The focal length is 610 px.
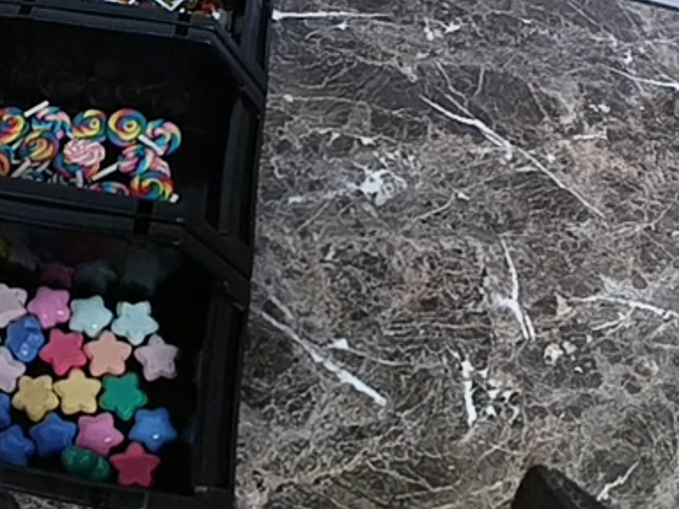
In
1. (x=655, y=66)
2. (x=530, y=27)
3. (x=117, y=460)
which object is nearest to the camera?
(x=117, y=460)

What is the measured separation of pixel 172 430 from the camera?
0.276 m

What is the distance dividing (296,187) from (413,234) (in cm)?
8.0

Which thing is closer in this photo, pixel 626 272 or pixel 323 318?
pixel 323 318

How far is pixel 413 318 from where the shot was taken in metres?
0.359

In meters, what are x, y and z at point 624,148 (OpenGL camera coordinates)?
(0.254, 0.087, -0.494)

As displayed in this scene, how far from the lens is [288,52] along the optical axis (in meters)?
0.425

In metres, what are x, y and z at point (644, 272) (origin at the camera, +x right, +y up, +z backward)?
(0.238, -0.018, -0.435)

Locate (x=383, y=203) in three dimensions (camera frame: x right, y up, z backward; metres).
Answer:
(0.028, 0.033, -0.389)

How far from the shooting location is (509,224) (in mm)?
414

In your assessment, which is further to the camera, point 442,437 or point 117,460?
point 442,437

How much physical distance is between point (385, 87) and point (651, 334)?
27.0 centimetres

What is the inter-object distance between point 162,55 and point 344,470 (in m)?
0.244

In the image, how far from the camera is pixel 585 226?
43.6cm

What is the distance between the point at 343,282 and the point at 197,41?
0.159 meters

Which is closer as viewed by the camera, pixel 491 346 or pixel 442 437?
pixel 442 437

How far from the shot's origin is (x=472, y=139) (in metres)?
0.439

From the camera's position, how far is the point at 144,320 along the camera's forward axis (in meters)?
0.294

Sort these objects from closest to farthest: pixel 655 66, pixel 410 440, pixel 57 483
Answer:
1. pixel 57 483
2. pixel 410 440
3. pixel 655 66

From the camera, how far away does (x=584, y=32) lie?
1.838 ft

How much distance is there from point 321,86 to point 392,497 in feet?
0.900

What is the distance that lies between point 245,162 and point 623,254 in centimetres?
29.5

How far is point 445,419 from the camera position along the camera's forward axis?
337 millimetres
